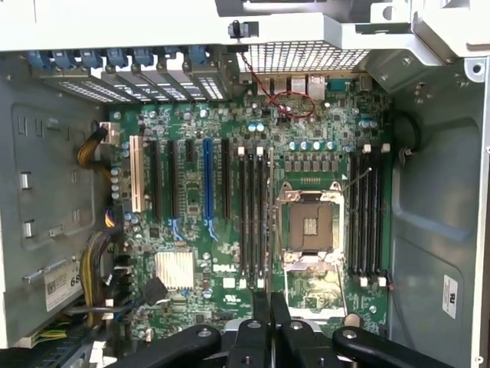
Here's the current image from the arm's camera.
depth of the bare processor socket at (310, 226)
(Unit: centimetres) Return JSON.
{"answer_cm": 34.9}
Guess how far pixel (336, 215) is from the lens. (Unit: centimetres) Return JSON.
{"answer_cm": 34.7}
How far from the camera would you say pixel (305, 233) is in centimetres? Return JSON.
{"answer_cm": 35.0}
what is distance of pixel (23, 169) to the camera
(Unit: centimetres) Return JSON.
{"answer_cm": 23.2}
